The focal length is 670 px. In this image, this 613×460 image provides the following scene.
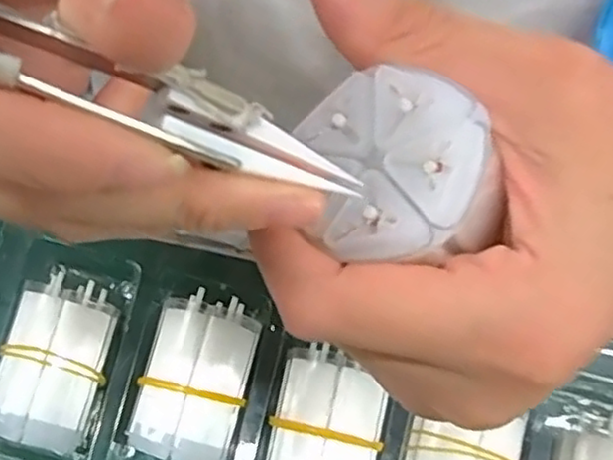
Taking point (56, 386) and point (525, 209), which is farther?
point (56, 386)

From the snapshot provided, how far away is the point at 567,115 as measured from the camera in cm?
14.7

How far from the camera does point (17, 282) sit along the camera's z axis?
0.244 m

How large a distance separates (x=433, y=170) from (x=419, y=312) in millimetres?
26

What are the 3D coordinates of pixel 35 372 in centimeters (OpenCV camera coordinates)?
(-9.8, 5.1, 22.5)

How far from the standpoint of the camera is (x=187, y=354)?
238 mm

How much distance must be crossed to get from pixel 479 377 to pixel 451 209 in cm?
3.4

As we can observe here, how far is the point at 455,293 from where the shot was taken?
13.0cm

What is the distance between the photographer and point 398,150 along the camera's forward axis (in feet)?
0.445

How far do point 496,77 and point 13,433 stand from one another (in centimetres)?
18.6

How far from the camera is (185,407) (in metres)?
0.231

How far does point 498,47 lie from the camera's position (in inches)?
5.72

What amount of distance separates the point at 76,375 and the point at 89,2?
17.2 cm

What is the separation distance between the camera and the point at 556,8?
0.646 feet

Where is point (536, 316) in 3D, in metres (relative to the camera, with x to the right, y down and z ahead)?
(0.039, 0.016, 0.128)

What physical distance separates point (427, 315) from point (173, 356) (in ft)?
0.442

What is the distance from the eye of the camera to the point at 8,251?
0.246 metres

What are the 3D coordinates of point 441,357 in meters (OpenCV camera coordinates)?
(0.026, 0.026, 0.137)

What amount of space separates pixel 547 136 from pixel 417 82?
0.095ft
